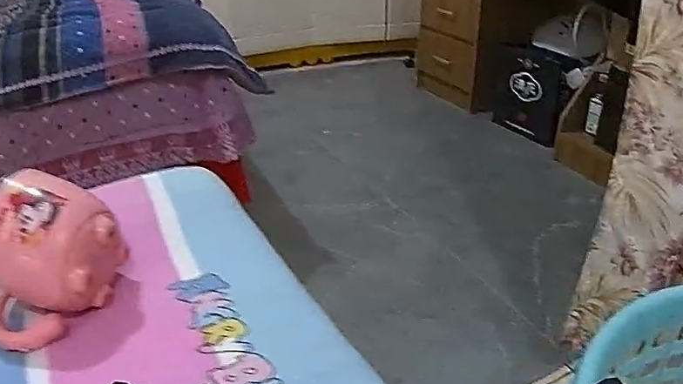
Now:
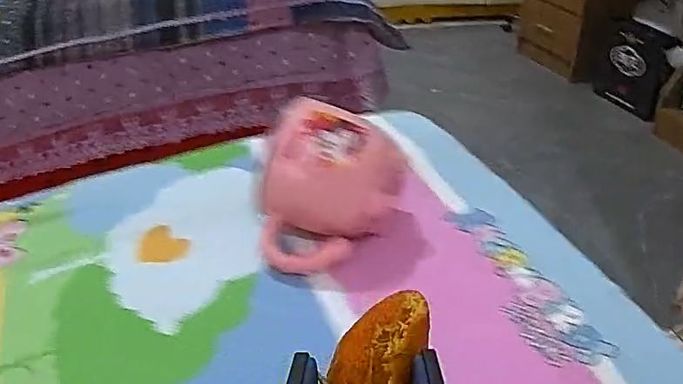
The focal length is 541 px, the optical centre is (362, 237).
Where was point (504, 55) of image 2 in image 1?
[403, 90]
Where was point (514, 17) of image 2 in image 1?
[414, 51]
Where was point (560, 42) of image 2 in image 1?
[457, 72]
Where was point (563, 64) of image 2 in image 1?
[461, 95]
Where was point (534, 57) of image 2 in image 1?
[433, 89]
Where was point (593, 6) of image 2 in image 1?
[489, 34]
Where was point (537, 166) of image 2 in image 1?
[426, 203]
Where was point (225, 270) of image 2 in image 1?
out of view
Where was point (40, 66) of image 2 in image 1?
out of view
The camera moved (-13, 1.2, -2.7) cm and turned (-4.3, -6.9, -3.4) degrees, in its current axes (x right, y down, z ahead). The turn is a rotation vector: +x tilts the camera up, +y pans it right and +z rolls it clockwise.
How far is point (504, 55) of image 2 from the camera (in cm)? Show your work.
Same point in image 1: (403, 90)
Lens distortion: too large to triangulate
Depth by eye ≈ 214.1 cm
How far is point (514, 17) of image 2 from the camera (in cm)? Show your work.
Same point in image 1: (414, 51)
Lens distortion: too large to triangulate
Depth by eye ≈ 260.4 cm
